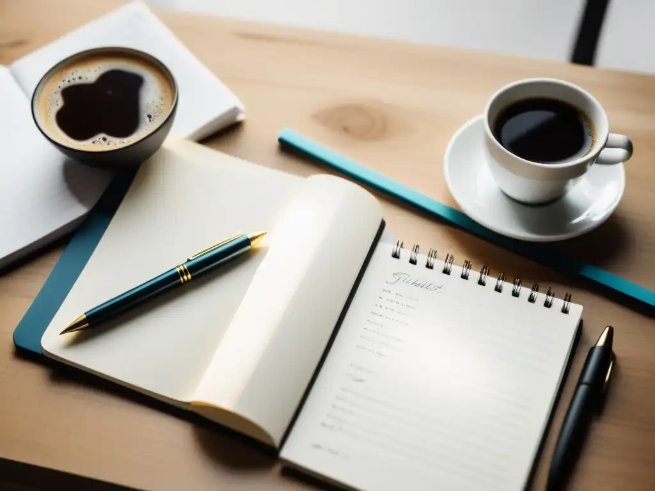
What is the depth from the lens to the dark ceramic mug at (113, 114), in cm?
65.5
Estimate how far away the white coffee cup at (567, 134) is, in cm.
61.9
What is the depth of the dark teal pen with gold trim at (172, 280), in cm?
58.3
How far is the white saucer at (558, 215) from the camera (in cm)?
65.1
